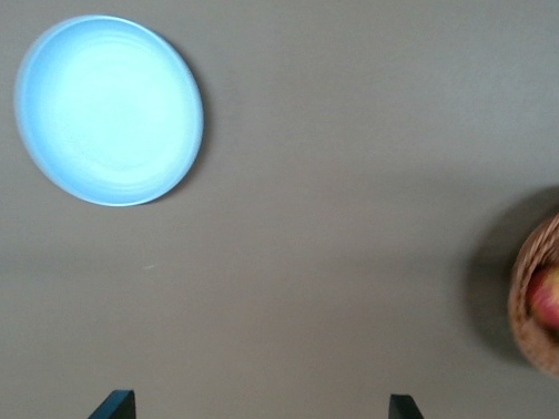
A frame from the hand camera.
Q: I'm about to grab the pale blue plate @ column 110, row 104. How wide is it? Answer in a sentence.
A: That'd be about 20.2 centimeters.
